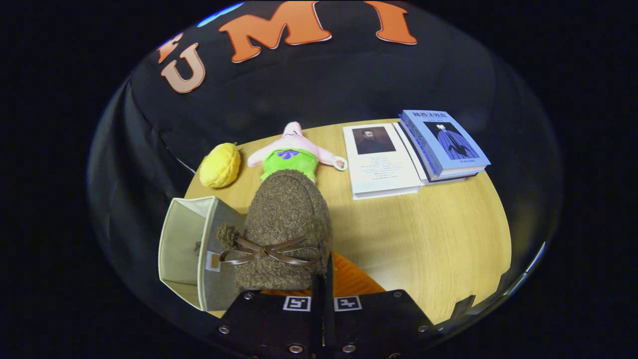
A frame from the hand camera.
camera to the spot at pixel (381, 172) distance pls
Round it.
38 centimetres.
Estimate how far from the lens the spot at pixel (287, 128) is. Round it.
50 centimetres.
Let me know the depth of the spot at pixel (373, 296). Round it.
6 centimetres.
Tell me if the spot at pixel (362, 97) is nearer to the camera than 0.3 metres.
No.
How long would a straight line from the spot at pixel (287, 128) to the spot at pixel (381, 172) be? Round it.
34 centimetres.
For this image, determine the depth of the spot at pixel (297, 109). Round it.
58 centimetres.
